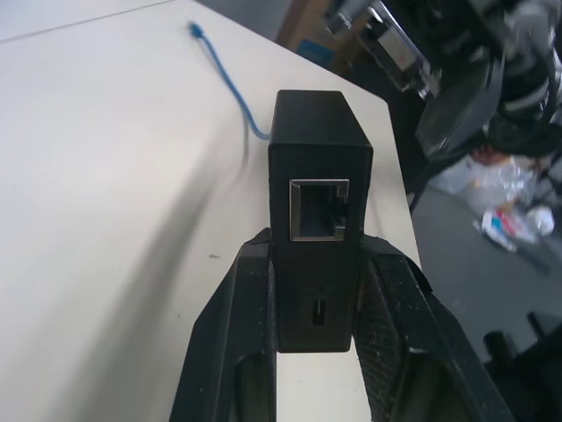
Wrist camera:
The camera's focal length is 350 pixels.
The spot at pixel (x=214, y=226) and the spot at pixel (x=73, y=295): which is further from the camera?
(A) the spot at pixel (x=214, y=226)
(B) the spot at pixel (x=73, y=295)
(A) the spot at pixel (x=214, y=226)
what is distance of the spot at pixel (x=365, y=328) to the camera
(A) 12 cm
(B) 8 cm
(C) 5 cm
(B) 8 cm
Which is farther out, the spot at pixel (x=546, y=39) or the spot at pixel (x=393, y=264)?
(A) the spot at pixel (x=393, y=264)
(B) the spot at pixel (x=546, y=39)
(B) the spot at pixel (x=546, y=39)
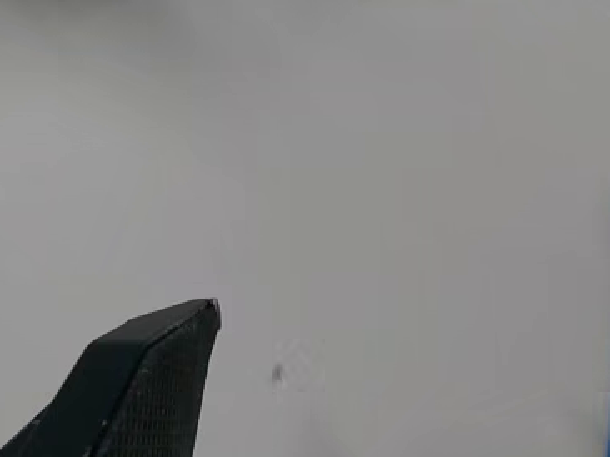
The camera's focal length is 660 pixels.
The spot at pixel (x=102, y=387) and the spot at pixel (x=600, y=210): which is further from the camera?
(A) the spot at pixel (x=600, y=210)
(B) the spot at pixel (x=102, y=387)
(A) the spot at pixel (x=600, y=210)
what is distance of the spot at pixel (x=310, y=402) to the camera
(A) 25 cm
(B) 12 cm
(C) 17 cm
(D) 8 cm
(C) 17 cm
Which is farther out, the spot at pixel (x=302, y=381) or the spot at pixel (x=55, y=439)?
(A) the spot at pixel (x=302, y=381)
(B) the spot at pixel (x=55, y=439)
(A) the spot at pixel (x=302, y=381)
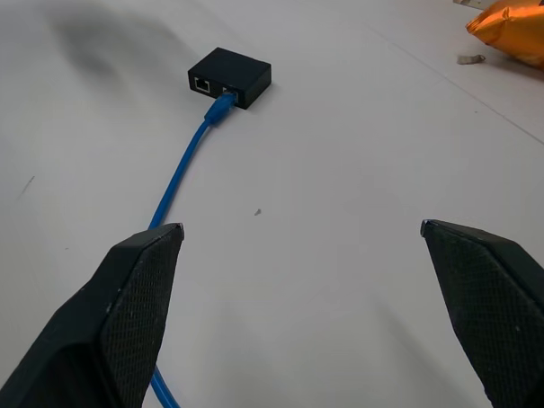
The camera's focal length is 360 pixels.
The spot at pixel (x=149, y=204) and the spot at pixel (x=192, y=11): which is further from the camera?
(A) the spot at pixel (x=192, y=11)
(B) the spot at pixel (x=149, y=204)
(A) the spot at pixel (x=192, y=11)
what is distance of the spot at pixel (x=88, y=69) to the camera
(A) 30 cm
(B) 66 cm
(A) 30 cm
